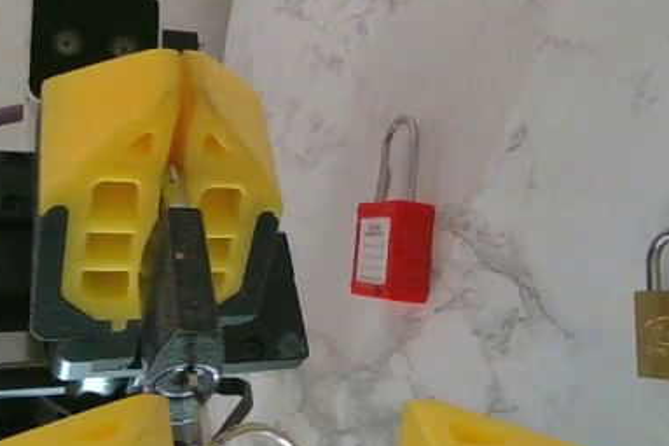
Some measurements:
Operator: A speaker who always confuses left and right asks for 'the right one' of the thin dark lock at pixel (180,275) and the red padlock at pixel (395,240) in this picture. Which do they actually want, the thin dark lock at pixel (180,275) or the red padlock at pixel (395,240)?
Robot: The thin dark lock.
Operator: With the origin at the red padlock at pixel (395,240) and x increasing to the left in the image, is the thin dark lock at pixel (180,275)'s x coordinate negative or positive?
Robot: Positive.
Operator: If the camera moved only as far as the red padlock at pixel (395,240) is away, would it still fall short of the thin dark lock at pixel (180,275)?
Robot: No.
Operator: Suppose a depth-based mist overlay is applied to the picture. Which of the thin dark lock at pixel (180,275) or the red padlock at pixel (395,240) would be hidden more by the mist?
Robot: The red padlock.
